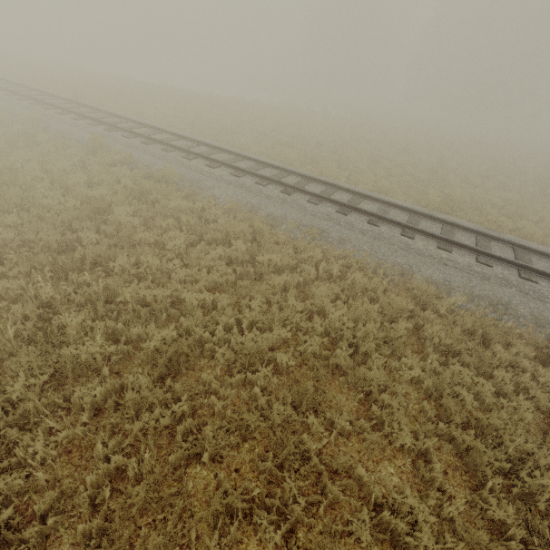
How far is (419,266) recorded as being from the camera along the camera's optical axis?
8021 millimetres

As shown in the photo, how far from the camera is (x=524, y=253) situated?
910cm

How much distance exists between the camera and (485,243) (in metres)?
9.28

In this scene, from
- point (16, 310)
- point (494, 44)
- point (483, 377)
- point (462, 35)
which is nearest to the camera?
point (16, 310)

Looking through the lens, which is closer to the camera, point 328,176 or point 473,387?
point 473,387

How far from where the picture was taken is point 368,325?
569 cm

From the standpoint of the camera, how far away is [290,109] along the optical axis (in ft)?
98.7

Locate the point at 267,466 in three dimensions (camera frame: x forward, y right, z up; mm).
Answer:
(3930, -105, -2586)

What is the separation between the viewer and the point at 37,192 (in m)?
8.63

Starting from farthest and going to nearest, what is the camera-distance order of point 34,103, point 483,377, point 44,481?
point 34,103, point 483,377, point 44,481

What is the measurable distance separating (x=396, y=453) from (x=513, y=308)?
5154 mm

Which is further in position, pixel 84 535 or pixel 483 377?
pixel 483 377

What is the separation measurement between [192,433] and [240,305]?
8.83ft

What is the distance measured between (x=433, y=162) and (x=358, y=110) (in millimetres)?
24921

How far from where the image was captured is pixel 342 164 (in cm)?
1546

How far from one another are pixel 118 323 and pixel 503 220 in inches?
558

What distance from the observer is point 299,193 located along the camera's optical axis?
416 inches

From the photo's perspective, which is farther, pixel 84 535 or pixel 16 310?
pixel 16 310

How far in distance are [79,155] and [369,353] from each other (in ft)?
42.9

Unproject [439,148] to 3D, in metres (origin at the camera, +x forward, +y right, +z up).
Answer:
(23.08, 13.05, 10.04)

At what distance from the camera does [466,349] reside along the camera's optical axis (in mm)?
6375
